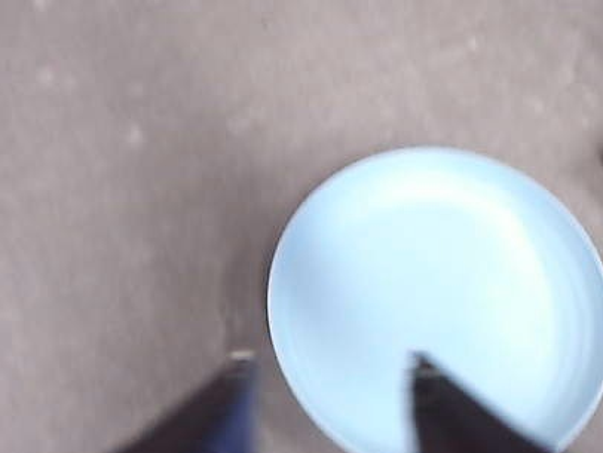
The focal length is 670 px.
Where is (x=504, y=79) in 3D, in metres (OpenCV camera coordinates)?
(0.148, -0.108, 0.490)

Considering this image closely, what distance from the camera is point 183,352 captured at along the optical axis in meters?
0.405

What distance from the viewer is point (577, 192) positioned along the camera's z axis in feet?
1.472

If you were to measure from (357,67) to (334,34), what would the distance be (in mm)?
34

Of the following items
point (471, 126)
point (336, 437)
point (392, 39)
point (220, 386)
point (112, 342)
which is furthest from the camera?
point (392, 39)

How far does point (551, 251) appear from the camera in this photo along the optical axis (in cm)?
41.9

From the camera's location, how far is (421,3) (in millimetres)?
523

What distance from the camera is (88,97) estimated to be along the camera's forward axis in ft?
1.603

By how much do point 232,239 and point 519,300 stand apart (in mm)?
184

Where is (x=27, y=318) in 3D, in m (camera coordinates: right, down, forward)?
(-0.165, 0.056, 0.416)

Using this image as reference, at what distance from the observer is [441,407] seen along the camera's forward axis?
10.3cm

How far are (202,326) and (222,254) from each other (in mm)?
48

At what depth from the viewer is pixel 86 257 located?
433 millimetres

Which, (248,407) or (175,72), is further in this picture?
(175,72)

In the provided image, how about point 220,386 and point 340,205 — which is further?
point 340,205

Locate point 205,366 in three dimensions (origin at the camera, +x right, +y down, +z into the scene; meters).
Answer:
(-0.057, 0.083, 0.401)

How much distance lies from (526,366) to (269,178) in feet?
0.666

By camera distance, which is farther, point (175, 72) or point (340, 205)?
point (175, 72)

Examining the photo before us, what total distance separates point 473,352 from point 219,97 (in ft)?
0.818

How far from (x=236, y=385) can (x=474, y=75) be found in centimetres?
42.6

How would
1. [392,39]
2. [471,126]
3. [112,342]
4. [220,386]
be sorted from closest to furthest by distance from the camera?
1. [220,386]
2. [112,342]
3. [471,126]
4. [392,39]

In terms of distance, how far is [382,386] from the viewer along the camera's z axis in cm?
38.9

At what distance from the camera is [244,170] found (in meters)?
0.460
